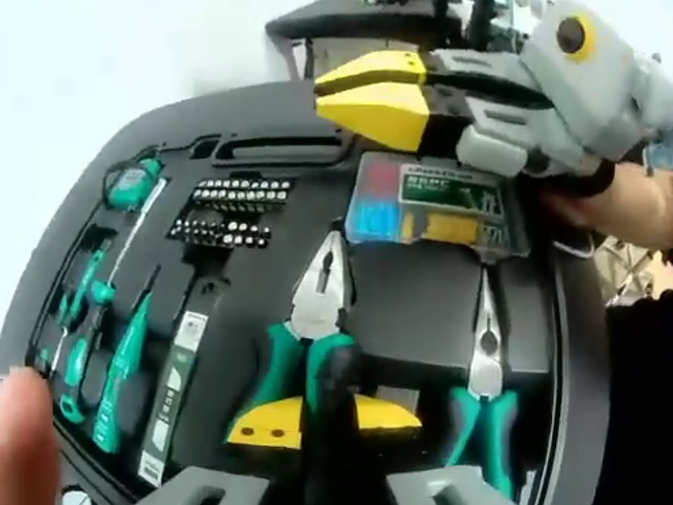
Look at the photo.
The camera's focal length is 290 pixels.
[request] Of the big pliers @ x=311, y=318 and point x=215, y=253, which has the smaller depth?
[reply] big pliers @ x=311, y=318
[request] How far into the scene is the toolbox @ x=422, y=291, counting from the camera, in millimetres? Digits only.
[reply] 135
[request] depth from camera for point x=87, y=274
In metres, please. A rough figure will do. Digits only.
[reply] 0.17
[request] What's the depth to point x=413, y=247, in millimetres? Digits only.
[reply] 149
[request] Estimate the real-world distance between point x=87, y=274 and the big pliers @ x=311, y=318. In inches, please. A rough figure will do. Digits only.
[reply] 8
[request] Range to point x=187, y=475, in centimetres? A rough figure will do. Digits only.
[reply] 5
